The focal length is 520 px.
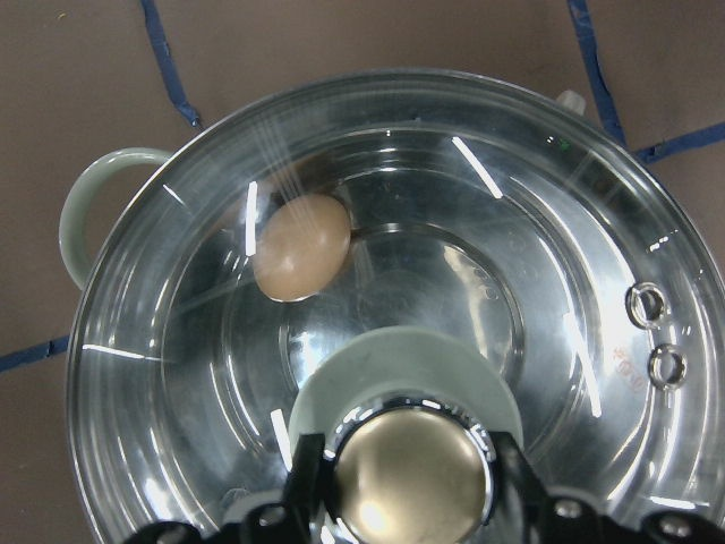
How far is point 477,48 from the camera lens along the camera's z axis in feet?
1.01

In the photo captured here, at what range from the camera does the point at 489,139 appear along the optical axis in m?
0.20

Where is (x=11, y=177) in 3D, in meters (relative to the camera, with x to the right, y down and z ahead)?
(-0.230, -0.059, 0.335)

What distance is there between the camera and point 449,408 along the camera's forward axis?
0.14 metres

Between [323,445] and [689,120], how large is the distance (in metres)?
0.29

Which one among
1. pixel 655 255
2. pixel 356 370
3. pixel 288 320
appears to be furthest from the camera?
pixel 288 320

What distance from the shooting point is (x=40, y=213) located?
0.34 m

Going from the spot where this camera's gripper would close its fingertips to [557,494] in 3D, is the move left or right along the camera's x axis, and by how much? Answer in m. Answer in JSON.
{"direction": "right", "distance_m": 0.031}

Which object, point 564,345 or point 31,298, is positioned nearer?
point 564,345

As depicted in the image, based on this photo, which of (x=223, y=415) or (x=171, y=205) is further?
(x=223, y=415)

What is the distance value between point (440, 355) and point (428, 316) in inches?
4.45

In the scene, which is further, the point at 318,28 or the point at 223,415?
the point at 318,28

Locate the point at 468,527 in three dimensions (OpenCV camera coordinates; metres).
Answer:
(0.026, 0.068, 0.137)

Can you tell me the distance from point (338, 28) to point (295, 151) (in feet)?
0.48

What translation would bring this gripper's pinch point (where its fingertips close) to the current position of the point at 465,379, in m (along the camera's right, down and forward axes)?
(0.021, -0.024, 0.013)

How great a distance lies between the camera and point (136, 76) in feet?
1.06

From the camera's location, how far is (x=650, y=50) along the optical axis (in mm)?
303

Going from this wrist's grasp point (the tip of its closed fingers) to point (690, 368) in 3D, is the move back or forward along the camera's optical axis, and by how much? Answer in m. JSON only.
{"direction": "forward", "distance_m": 0.035}

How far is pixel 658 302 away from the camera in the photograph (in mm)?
201

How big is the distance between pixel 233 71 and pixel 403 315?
0.18 metres

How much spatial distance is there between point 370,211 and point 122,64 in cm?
19.1

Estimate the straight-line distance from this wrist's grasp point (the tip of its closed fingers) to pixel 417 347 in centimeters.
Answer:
3.8

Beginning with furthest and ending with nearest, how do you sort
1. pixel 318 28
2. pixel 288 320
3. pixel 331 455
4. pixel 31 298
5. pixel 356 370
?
pixel 31 298, pixel 318 28, pixel 288 320, pixel 356 370, pixel 331 455

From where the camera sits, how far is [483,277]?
28.0 centimetres

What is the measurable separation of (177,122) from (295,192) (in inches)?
5.51

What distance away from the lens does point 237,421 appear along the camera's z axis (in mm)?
257

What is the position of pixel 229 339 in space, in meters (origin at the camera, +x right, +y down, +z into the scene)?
(-0.070, 0.035, 0.262)
